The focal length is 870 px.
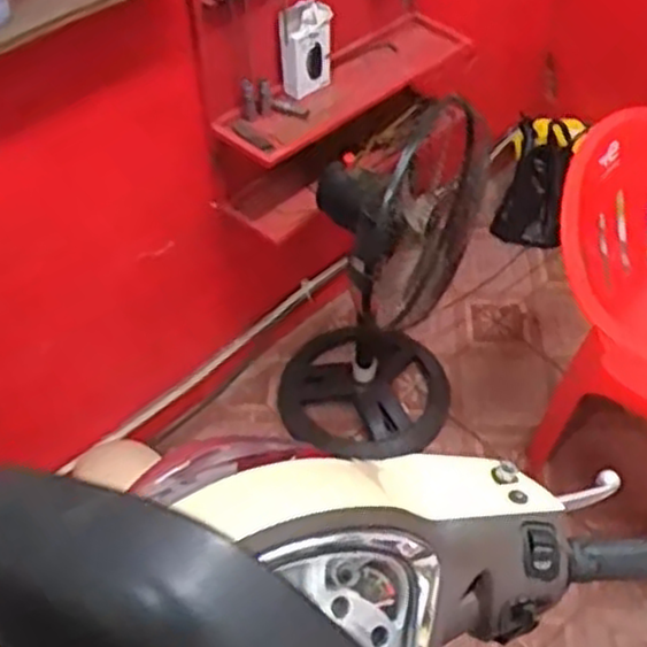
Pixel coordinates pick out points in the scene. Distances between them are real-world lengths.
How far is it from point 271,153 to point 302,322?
702 mm

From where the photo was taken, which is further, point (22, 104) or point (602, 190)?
point (602, 190)

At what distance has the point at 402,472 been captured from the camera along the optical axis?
2.047 feet

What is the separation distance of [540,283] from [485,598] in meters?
1.681

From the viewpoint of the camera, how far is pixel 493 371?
207.2 centimetres

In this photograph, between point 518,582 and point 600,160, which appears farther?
point 600,160

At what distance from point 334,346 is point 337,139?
527mm

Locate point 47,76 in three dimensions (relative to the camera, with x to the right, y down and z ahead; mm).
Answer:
(-403, -362, 1269)

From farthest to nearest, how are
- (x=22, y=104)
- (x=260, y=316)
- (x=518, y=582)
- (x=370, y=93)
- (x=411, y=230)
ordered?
(x=260, y=316) → (x=370, y=93) → (x=411, y=230) → (x=22, y=104) → (x=518, y=582)

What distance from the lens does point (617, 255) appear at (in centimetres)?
163.3

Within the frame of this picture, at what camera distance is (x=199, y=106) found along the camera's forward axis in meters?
1.497

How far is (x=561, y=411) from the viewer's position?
165.9cm

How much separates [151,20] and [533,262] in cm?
123.1

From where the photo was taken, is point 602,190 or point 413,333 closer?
point 602,190

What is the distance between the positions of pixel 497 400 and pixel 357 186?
81.2 centimetres

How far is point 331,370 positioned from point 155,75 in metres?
0.863

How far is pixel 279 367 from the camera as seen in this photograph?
206.6cm

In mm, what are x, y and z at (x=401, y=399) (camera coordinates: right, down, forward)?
(176, 169, 1953)

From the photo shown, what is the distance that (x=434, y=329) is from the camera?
79.83 inches

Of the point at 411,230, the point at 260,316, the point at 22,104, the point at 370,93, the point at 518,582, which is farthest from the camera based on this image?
the point at 260,316

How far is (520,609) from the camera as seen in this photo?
1.908ft

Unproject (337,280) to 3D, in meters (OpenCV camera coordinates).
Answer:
(0.032, -0.099, 2.012)

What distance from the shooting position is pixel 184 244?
67.89 inches
